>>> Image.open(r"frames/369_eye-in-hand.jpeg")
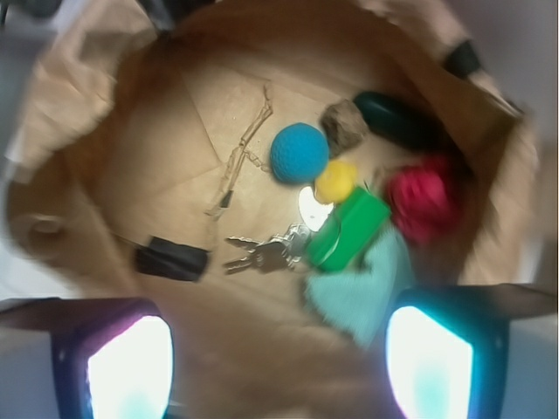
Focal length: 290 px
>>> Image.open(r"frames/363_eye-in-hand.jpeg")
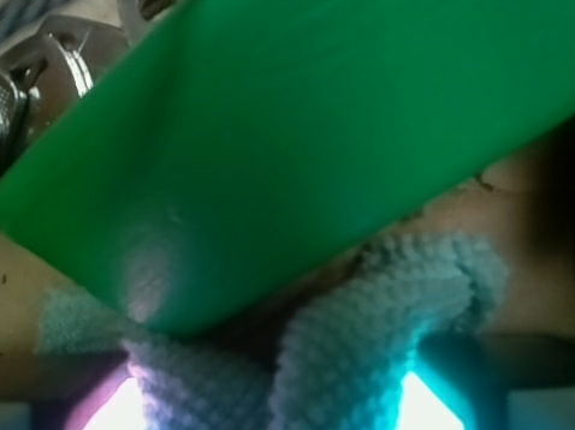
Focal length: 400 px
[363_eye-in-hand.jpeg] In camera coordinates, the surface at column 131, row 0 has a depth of 6 centimeters.
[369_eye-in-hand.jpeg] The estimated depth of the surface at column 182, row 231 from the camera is 22 centimeters.
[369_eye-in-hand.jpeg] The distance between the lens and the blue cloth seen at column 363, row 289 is 19 centimeters.
